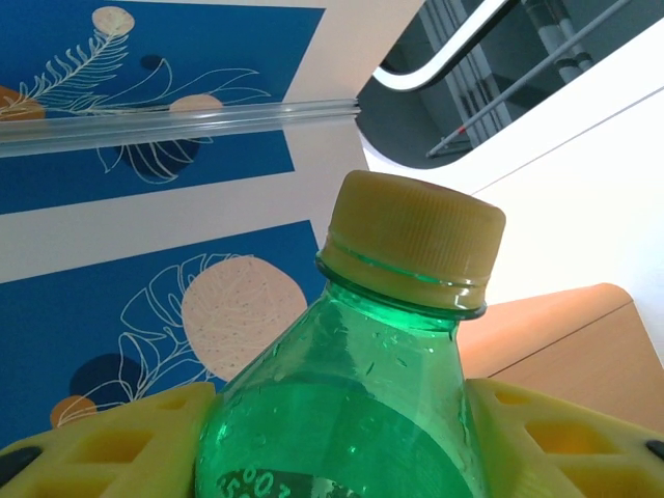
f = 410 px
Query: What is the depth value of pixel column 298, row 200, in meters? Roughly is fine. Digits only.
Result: 0.85
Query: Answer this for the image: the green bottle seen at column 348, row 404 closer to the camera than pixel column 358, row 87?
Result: Yes.
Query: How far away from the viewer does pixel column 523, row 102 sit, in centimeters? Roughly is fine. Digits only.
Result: 215
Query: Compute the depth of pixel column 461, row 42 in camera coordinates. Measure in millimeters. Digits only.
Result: 1985
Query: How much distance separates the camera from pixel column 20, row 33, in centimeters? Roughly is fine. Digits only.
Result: 51
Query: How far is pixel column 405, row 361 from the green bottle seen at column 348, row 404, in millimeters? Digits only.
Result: 14
